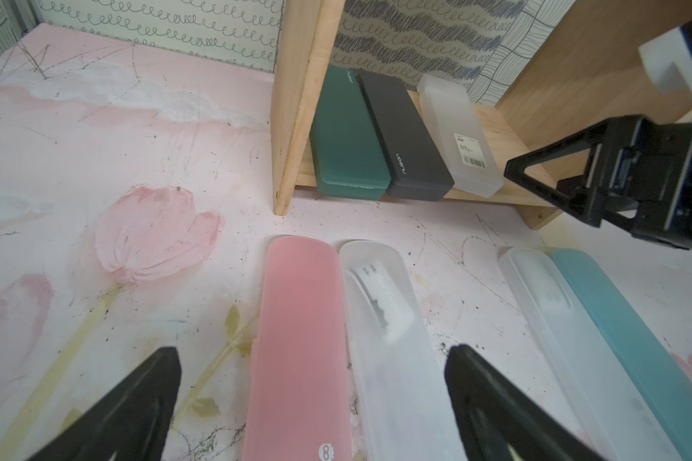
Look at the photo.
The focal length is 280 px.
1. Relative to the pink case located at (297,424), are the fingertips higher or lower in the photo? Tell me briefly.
The fingertips are higher in the photo.
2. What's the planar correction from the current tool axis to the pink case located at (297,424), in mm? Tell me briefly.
Just 11 millimetres left and 133 millimetres down.
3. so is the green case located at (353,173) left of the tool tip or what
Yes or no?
no
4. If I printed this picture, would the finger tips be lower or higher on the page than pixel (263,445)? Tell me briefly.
In the picture, the finger tips appear higher than pixel (263,445).
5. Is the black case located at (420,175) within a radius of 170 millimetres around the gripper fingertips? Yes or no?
no
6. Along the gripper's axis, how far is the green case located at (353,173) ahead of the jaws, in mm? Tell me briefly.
Looks like 185 millimetres.
